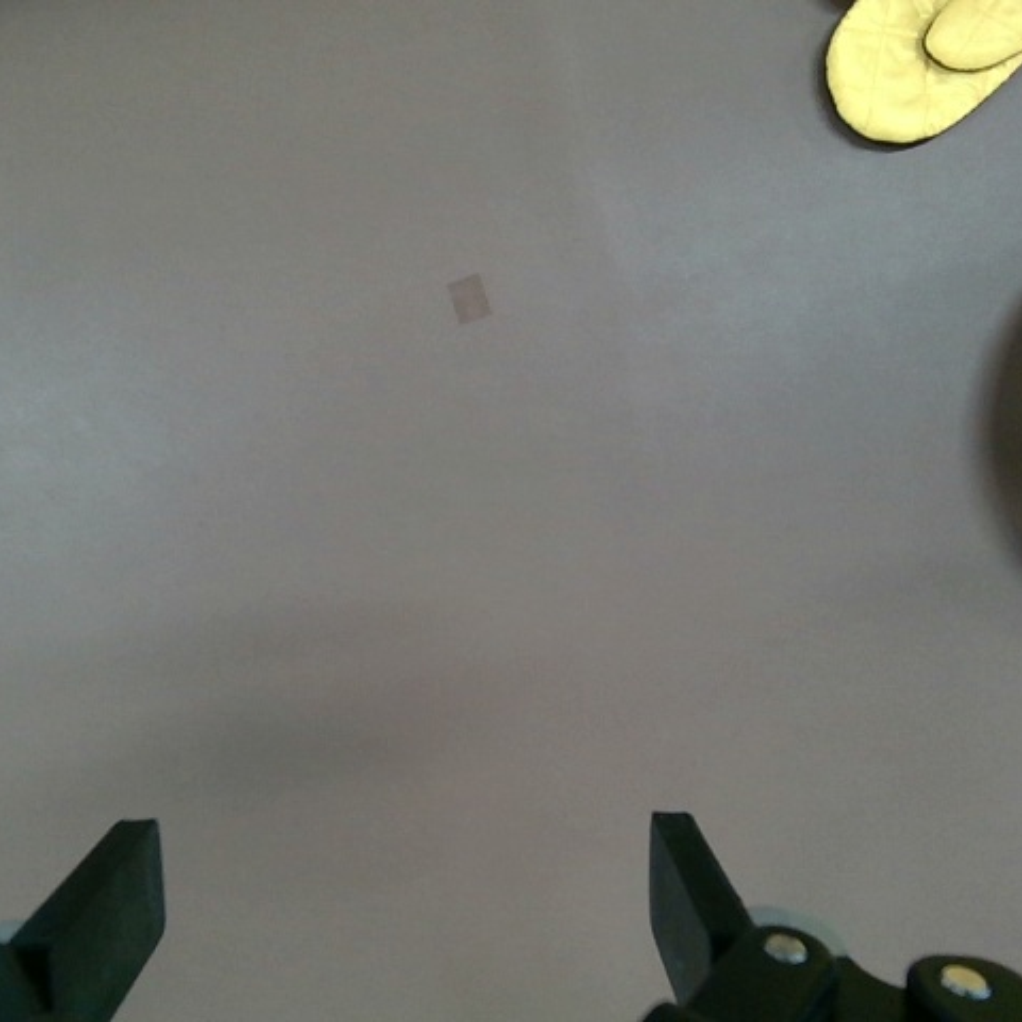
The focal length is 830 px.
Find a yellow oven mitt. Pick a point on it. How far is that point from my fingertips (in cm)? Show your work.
Where the fingertips would meet: at (410, 832), depth ≈ 16.4 cm
Yellow oven mitt: at (897, 96), depth ≈ 52.5 cm
Forward = object depth - fingertip depth = 52.5 - 16.4 = 36.1 cm
Right of the fingertips ≈ 29.0 cm
Down from the fingertips ≈ -33.4 cm
Distance = √(forward² + right² + down²) = √(36.1² + 29.0² + (-33.4)²) = 57.1 cm
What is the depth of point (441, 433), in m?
0.58
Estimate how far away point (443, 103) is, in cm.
55.8
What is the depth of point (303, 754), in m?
0.61
